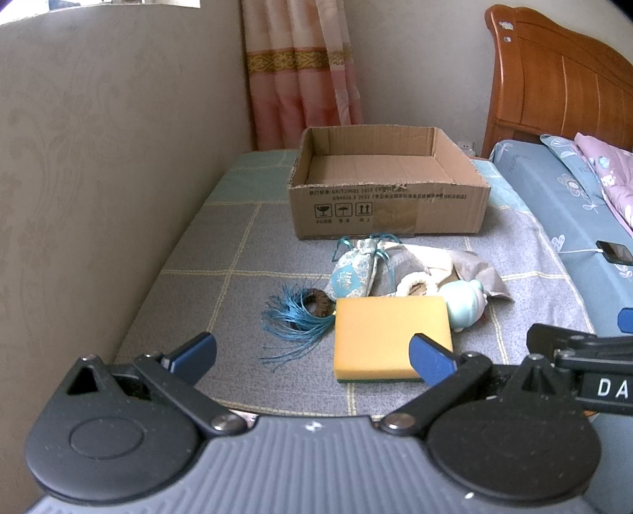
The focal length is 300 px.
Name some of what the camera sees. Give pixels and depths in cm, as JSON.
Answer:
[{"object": "cardboard box", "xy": [390, 210], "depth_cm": 34.2}, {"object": "sponge", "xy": [390, 340], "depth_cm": 22.8}, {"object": "tabletop", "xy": [222, 293], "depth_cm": 32.5}]

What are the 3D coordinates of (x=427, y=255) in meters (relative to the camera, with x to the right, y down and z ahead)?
(0.129, -0.013, 0.317)

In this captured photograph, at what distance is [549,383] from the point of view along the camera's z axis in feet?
0.22

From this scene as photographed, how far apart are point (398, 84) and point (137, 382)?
1.31m

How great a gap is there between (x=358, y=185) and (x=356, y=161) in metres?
0.22

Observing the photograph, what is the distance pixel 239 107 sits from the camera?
2.267 ft

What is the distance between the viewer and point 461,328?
255 millimetres

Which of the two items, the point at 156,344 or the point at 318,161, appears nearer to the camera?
the point at 156,344

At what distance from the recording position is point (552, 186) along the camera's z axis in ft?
2.26

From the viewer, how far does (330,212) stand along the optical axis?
0.35 meters

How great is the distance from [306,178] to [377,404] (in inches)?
14.36

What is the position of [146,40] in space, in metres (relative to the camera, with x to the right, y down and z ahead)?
(-0.236, -0.318, 0.270)

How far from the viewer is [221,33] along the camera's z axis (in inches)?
19.80

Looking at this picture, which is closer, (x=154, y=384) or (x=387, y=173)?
(x=154, y=384)

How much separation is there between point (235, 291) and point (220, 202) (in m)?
0.21

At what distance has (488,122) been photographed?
39.00 inches

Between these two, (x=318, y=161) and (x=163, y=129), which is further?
(x=318, y=161)

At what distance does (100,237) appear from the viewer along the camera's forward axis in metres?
0.26
